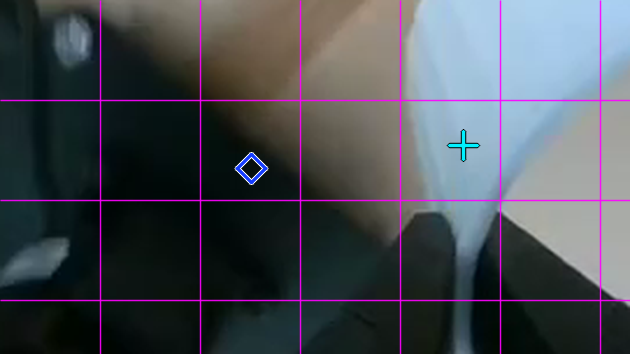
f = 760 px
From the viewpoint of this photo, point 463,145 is 0.104 m away.
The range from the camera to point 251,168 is 0.209 m.
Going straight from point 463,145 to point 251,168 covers 0.111 m.
